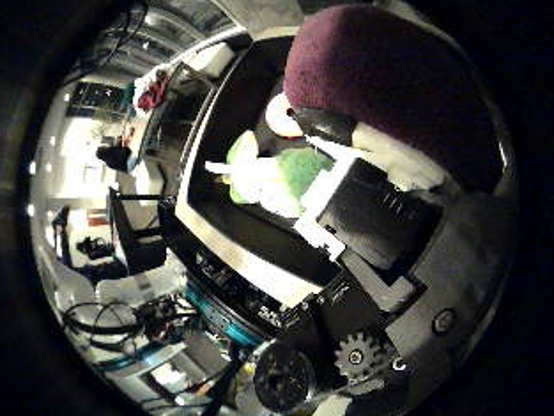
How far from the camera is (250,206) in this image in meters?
0.33

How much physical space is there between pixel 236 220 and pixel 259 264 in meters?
0.16

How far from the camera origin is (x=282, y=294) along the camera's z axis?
0.33m

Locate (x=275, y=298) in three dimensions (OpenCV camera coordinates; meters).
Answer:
(-0.004, 0.255, 0.334)

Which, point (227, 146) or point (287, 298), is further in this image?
point (287, 298)

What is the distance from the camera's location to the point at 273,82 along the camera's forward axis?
273 millimetres

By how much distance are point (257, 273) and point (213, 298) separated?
0.18m

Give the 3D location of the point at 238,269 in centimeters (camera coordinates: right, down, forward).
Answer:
(-11.6, 18.7, 37.1)

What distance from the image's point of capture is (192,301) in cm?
39.0

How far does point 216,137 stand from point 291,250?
257mm

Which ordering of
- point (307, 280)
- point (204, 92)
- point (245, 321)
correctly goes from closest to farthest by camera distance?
point (307, 280), point (245, 321), point (204, 92)

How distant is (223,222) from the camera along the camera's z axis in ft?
0.75

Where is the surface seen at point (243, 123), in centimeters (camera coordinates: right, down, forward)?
(-7.8, -19.8, 27.1)

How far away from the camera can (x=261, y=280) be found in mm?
345

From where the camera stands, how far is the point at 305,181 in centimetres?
15.7

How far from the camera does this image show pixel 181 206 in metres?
0.45

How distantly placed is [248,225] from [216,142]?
0.18m

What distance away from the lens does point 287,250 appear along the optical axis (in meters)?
0.21

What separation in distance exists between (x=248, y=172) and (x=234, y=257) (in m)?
0.26

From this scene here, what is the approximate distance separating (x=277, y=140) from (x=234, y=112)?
116mm

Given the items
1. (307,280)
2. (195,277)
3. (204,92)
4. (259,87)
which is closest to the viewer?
(307,280)

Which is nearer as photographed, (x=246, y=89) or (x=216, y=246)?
(x=246, y=89)

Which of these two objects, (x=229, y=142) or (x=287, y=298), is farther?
(x=287, y=298)
